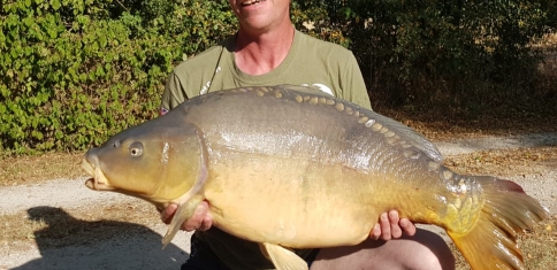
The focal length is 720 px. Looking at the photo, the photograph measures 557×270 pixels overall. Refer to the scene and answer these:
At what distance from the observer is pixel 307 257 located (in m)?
3.27

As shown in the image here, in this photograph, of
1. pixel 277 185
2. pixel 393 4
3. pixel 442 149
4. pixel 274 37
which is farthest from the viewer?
pixel 393 4

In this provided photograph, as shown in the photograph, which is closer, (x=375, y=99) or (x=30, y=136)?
(x=30, y=136)

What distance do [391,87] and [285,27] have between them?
9.46 metres

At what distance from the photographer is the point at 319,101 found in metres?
2.71

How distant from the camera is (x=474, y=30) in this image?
40.6 ft

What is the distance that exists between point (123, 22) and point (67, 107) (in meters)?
1.95

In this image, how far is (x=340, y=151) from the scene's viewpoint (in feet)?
8.57

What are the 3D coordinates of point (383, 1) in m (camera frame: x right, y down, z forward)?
(1.76, -2.23, 11.82)

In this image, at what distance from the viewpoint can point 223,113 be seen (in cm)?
259

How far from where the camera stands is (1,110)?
9008 millimetres

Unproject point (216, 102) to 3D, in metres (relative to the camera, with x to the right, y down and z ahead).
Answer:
(-0.22, -0.12, 2.63)

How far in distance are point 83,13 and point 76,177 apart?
3177 mm

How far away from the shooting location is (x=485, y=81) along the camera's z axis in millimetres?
12458

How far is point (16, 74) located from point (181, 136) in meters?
7.05

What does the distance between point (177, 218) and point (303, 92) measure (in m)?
0.68

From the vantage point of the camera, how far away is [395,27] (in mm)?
12040

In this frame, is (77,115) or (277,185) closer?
(277,185)

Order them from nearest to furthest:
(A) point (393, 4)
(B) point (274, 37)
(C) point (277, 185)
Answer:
(C) point (277, 185), (B) point (274, 37), (A) point (393, 4)

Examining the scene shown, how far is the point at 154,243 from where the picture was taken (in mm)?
5656

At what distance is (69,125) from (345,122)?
722 centimetres

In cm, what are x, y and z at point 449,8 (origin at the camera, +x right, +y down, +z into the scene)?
(302, -224, 1240)
